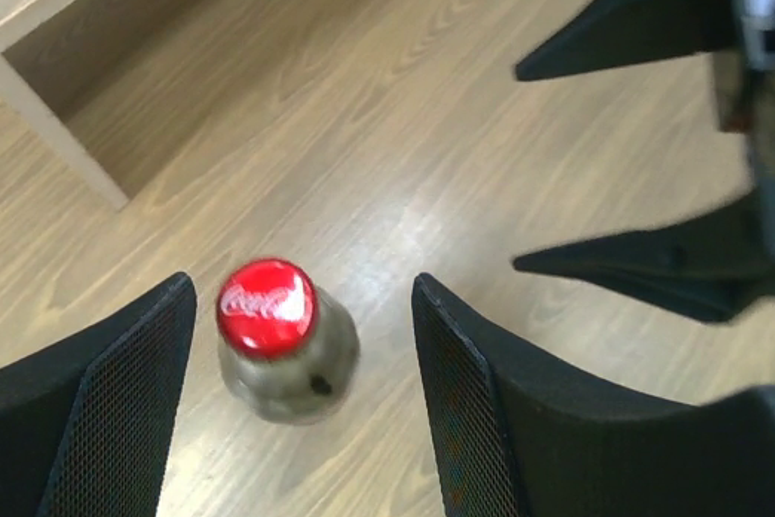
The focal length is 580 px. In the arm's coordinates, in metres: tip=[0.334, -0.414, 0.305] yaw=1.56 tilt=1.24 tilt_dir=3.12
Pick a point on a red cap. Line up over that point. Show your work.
Red cap: at (266, 306)
Where the gripper would land: (300, 288)
Offset right in the image ≈ -0.009 m
Offset up in the image ≈ -0.005 m
Image right, in the arm's axes = (cos(yaw), sin(yaw)) = (cos(1.56), sin(1.56)) = (0.011, 1.000)
Image up, in the arm's axes = (-sin(yaw), cos(yaw)) = (-1.000, 0.011)
Move = offset right × image right + offset up × image up = -0.009 × (0.011, 1.000) + (-0.005) × (-1.000, 0.011) = (0.005, -0.009) m
Target = tip + move = (0.334, -0.414) + (0.005, -0.009) = (0.339, -0.423) m
Distance to move = √(0.005² + (-0.009)²) = 0.010 m
Lined up before the move (within 0.02 m)? 0.010 < 0.02, so yes
